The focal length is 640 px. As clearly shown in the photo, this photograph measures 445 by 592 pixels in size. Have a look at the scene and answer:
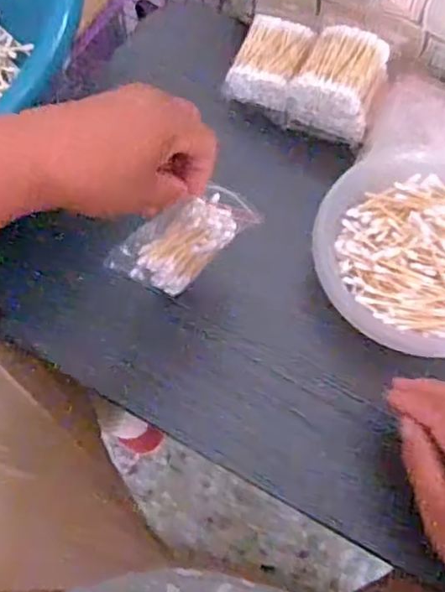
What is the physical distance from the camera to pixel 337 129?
1.827 ft

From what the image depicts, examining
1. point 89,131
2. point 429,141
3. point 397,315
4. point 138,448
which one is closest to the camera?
point 89,131

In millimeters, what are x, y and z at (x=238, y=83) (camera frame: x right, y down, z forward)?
(14, -189, 566)

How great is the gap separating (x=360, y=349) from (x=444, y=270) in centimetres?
9.7

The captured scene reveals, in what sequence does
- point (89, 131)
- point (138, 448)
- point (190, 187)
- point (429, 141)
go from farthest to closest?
point (138, 448)
point (429, 141)
point (190, 187)
point (89, 131)

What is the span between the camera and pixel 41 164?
1.088ft

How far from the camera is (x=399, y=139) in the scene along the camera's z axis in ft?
1.79

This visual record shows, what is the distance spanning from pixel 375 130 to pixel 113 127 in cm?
29.8

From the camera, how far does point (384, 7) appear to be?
1.805 ft

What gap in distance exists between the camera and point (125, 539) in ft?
1.74

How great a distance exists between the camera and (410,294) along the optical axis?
0.48 meters

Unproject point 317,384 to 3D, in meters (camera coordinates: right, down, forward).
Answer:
(0.082, 0.076, 0.550)

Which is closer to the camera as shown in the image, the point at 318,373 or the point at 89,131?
the point at 89,131

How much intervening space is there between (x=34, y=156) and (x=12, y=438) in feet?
0.92

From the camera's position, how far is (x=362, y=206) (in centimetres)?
50.7

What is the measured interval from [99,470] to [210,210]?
0.25 meters

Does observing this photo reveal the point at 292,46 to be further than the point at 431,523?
Yes

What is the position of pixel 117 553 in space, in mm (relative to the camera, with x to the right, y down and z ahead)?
(-85, 209, 523)

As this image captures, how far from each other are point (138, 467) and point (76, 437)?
1.450 feet

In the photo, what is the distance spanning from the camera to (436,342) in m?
0.47

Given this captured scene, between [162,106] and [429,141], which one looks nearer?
[162,106]

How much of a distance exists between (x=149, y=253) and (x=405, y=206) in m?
0.21

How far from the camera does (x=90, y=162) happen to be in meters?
0.34
